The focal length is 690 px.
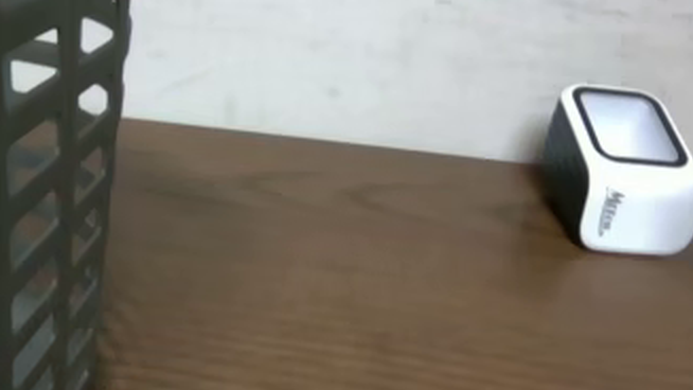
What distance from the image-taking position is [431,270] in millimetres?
464

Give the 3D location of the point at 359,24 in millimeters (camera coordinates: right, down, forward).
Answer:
(9, -141, 586)

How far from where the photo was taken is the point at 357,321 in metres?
0.401

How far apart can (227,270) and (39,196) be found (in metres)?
0.243

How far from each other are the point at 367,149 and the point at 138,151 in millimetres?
201

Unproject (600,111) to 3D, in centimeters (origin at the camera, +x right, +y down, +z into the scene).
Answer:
(19.0, -6.2, 54.2)

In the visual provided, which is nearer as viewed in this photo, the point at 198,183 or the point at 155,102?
the point at 198,183

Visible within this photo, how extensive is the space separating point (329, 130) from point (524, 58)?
0.176m

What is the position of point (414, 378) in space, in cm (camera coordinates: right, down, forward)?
(3.6, 9.8, 36.7)

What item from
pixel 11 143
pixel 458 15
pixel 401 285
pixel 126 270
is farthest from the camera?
pixel 458 15

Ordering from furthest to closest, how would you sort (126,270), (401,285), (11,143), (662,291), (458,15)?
1. (458,15)
2. (662,291)
3. (401,285)
4. (126,270)
5. (11,143)

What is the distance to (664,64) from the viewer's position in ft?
1.990

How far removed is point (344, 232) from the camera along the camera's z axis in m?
0.491

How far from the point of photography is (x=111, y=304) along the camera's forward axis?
37.6cm

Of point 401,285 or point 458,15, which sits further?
point 458,15

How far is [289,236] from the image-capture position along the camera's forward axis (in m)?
0.473

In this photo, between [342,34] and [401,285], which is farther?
[342,34]

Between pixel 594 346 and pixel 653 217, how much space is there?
128 mm

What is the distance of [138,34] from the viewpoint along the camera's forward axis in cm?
58.5

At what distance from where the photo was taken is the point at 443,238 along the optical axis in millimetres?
504

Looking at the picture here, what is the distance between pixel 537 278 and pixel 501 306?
2.03 inches

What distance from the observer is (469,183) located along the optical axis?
0.593m

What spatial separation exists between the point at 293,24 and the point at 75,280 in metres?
0.397
